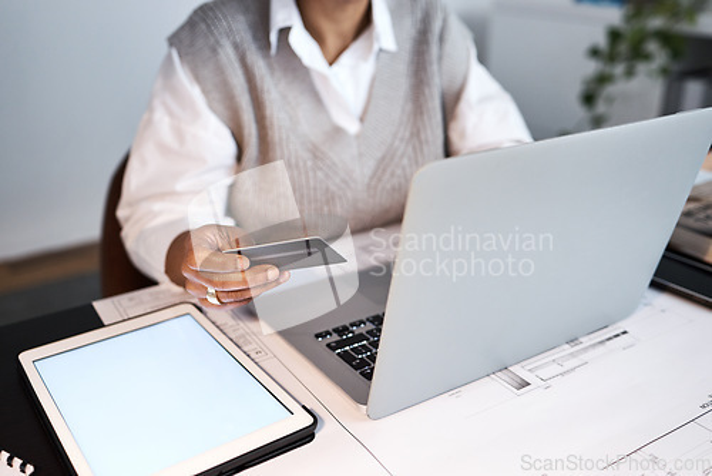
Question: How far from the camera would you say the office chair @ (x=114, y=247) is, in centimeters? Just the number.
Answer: 188.7

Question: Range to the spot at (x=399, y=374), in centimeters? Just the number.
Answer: 123.2

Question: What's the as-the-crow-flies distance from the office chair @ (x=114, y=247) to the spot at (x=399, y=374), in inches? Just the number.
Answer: 33.2

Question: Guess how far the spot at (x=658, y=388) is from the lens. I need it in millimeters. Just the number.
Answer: 1338

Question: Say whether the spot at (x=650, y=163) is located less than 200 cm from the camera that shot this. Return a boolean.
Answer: true

